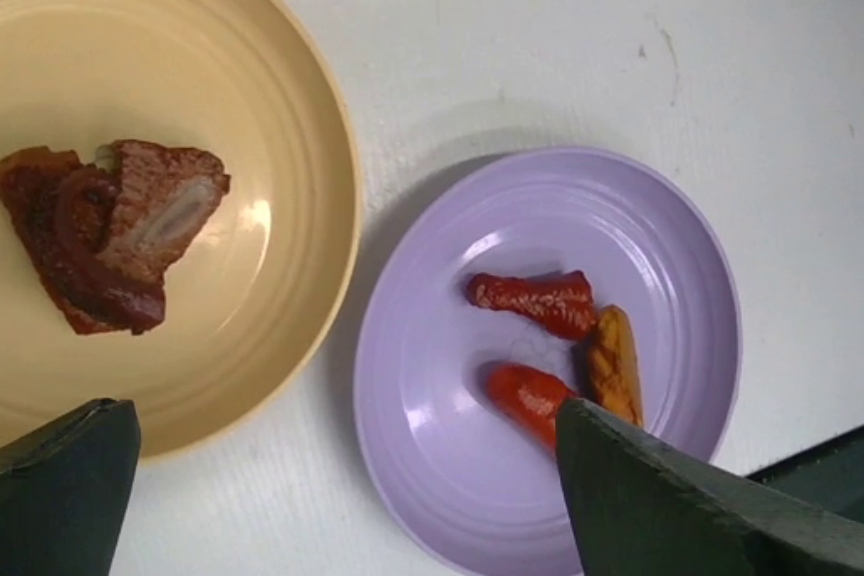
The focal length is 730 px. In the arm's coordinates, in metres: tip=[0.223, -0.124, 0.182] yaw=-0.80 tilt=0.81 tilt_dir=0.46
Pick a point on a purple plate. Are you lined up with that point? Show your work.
Purple plate: at (564, 209)
Going straight down, the gripper lands at: (229, 330)
Gap right in the picture: about 0.153 m
Gap up in the picture: about 0.052 m
Picture right, in the arm's axes = (cos(yaw), sin(yaw)) = (cos(-0.80), sin(-0.80)) = (0.697, -0.717)
Picture up, in the arm's axes = (-sin(yaw), cos(yaw)) = (0.717, 0.697)
Move = gap right * picture right + gap up * picture up = 0.153 * (0.697, -0.717) + 0.052 * (0.717, 0.697) = (0.144, -0.073) m
Target = tip + move = (0.223, -0.124) + (0.144, -0.073) = (0.367, -0.197) m
Distance to move = sqrt(0.144^2 + (-0.073)^2) = 0.161 m
Lined up (within 0.02 m)? 0.161 >= 0.02, so no
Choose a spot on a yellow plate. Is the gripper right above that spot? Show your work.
Yellow plate: at (66, 32)
Going straight down, the gripper lands at: (229, 330)
Gap right in the picture: about -0.060 m
Gap up in the picture: about 0.112 m
Picture right, in the arm's axes = (cos(yaw), sin(yaw)) = (cos(-0.80), sin(-0.80)) = (0.697, -0.717)
Picture up, in the arm's axes = (-sin(yaw), cos(yaw)) = (0.717, 0.697)
Move = gap right * picture right + gap up * picture up = -0.060 * (0.697, -0.717) + 0.112 * (0.717, 0.697) = (0.038, 0.121) m
Target = tip + move = (0.223, -0.124) + (0.038, 0.121) = (0.261, -0.003) m
Distance to move = sqrt(0.038^2 + 0.121^2) = 0.127 m
Lined up (within 0.02 m)? 0.127 >= 0.02, so no
